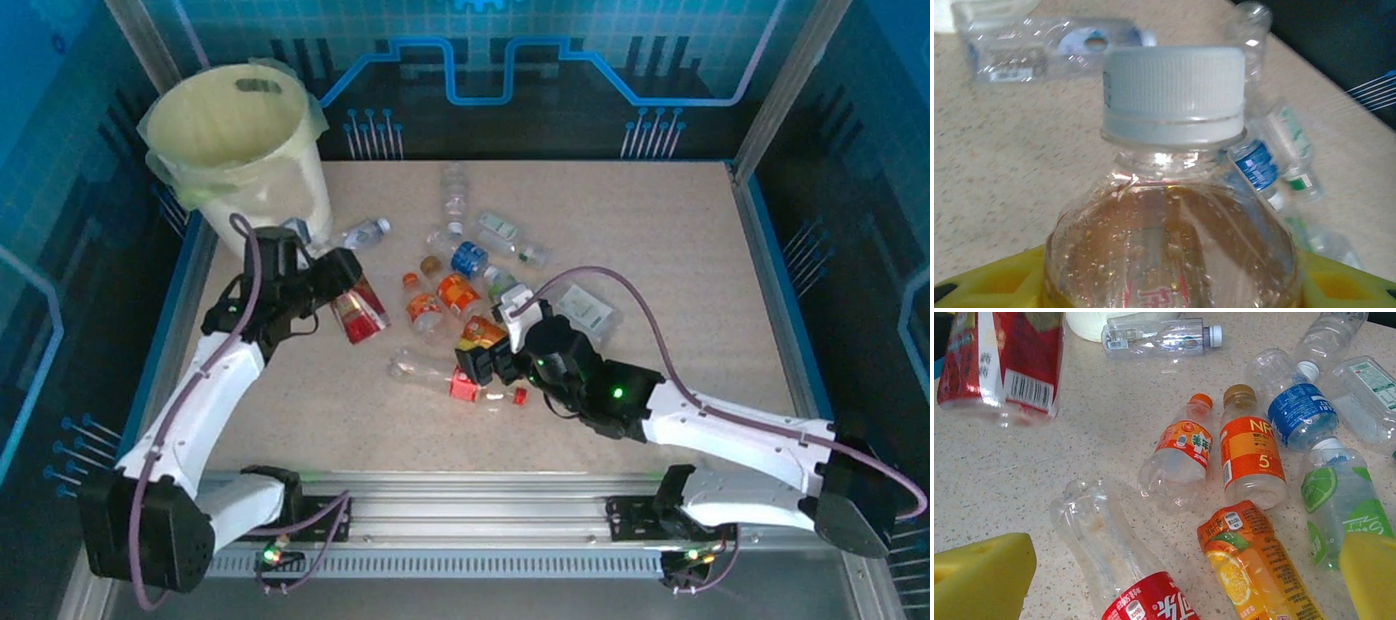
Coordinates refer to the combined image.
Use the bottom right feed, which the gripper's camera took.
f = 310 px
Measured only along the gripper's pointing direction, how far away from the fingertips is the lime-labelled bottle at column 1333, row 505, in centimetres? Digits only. 13.3
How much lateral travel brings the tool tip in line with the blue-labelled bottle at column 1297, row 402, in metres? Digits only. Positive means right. 0.119
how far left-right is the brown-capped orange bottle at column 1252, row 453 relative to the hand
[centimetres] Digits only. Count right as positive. 6.3
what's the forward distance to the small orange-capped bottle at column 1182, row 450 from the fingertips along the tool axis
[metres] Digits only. 0.193
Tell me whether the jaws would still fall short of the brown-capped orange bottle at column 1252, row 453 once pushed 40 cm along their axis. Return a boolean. false
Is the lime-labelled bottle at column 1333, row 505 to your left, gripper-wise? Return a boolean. false
